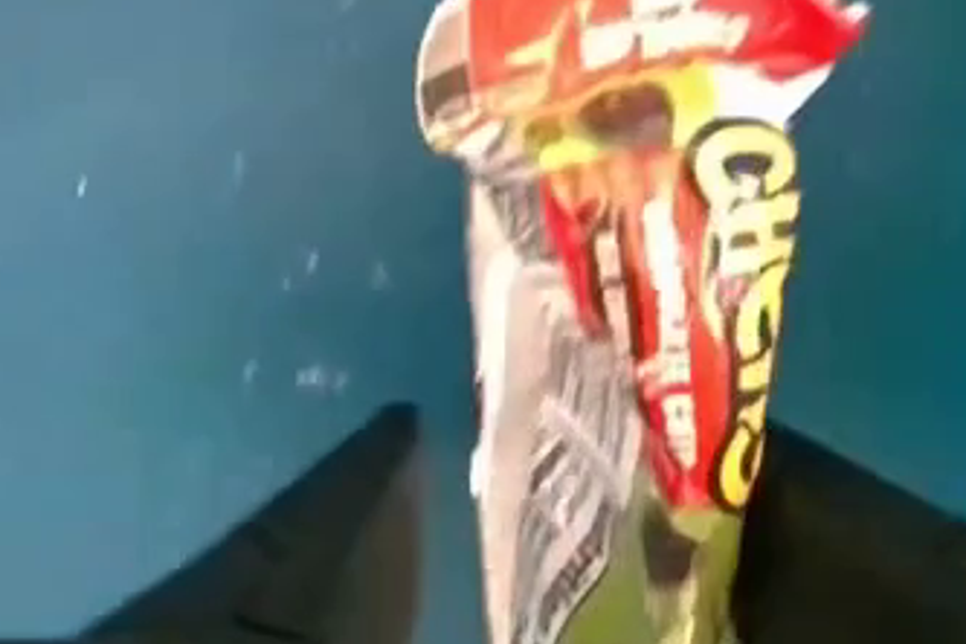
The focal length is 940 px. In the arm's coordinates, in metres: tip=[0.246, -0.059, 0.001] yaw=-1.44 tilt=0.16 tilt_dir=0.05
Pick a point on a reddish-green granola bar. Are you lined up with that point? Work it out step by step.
Reddish-green granola bar: at (648, 285)
Where the gripper would land: (552, 429)
Gap right in the picture: about 0.006 m
Gap up in the picture: about 0.022 m
Picture right, in the arm's axes = (cos(yaw), sin(yaw)) = (cos(-1.44), sin(-1.44)) = (0.130, -0.991)
Picture up, in the arm's axes = (-sin(yaw), cos(yaw)) = (0.991, 0.130)
Move = gap right * picture right + gap up * picture up = 0.006 * (0.130, -0.991) + 0.022 * (0.991, 0.130) = (0.023, -0.003) m
Goal = tip + move = (0.246, -0.059) + (0.023, -0.003) = (0.269, -0.062) m
Distance to move = sqrt(0.023^2 + (-0.003)^2) = 0.023 m
Lined up (within 0.02 m)? 0.023 >= 0.02, so no
